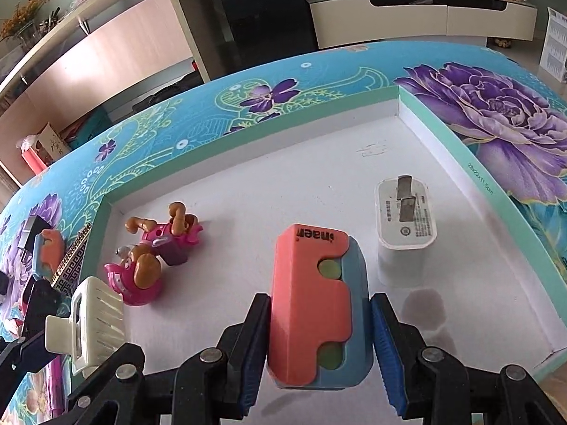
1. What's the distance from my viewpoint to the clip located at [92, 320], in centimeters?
10.8 cm
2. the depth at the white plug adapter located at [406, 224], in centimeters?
12.4 cm
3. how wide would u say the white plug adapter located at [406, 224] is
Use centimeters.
2.7 cm
